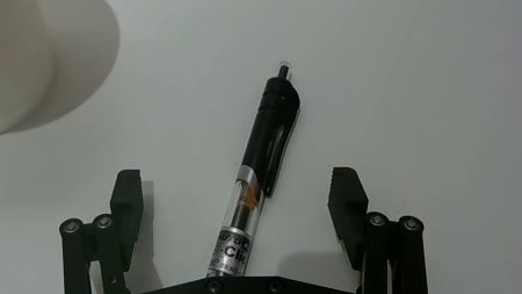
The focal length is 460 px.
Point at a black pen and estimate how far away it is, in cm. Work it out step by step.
Location: (270, 129)
Opposite edges: (240, 168), (277, 179)
Size in pixels = √((277 - 240)² + (179 - 168)²) = 39 px
Actual size ≈ 1.6 cm
Distance from the camera = focal length · actual size / size in pixels = 460 · 1.6 / 39 = 18.9 cm
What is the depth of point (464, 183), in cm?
18.2
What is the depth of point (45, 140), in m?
0.199
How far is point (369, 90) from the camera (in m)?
0.208
